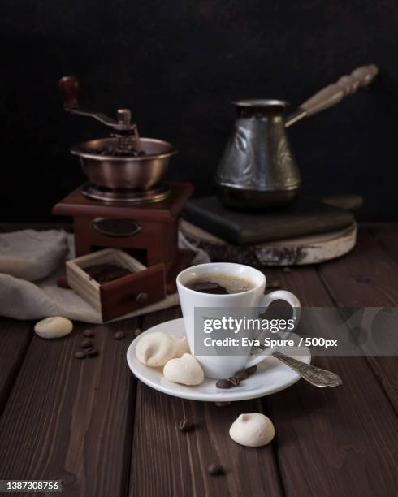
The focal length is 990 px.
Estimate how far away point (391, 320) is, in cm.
82.4
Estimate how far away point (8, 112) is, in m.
1.081
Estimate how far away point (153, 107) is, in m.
1.089
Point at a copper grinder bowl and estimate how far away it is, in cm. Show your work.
Position in the image: (124, 164)
Opposite edges: (80, 163), (167, 165)
Size in the image = sqrt((167 - 80)^2 + (165 - 163)^2) = 87 px
Actual size: about 7.5 cm
Depth = focal length * actual size / size in the image = 990 * 7.5 / 87 = 85.3 cm
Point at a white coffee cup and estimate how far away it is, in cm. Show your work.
Position in the image: (227, 301)
Opposite edges: (224, 378), (229, 262)
Size in the image = sqrt((229 - 224)^2 + (378 - 262)^2) = 116 px
Actual size: about 8.1 cm
Depth = focal length * actual size / size in the image = 990 * 8.1 / 116 = 69.1 cm
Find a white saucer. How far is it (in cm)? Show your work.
Position in the image: (208, 389)
Opposite edges: (128, 365), (297, 381)
Size in the image = sqrt((297 - 128)^2 + (381 - 365)^2) = 170 px
Actual size: about 11.6 cm
Depth = focal length * actual size / size in the image = 990 * 11.6 / 170 = 67.6 cm
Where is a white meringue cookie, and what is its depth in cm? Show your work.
Position in the image: (252, 430)
Opposite edges: (229, 430), (274, 430)
Size in the image = 274 - 229 = 45 px
Actual size: about 3.0 cm
Depth = focal length * actual size / size in the image = 990 * 3.0 / 45 = 66.0 cm
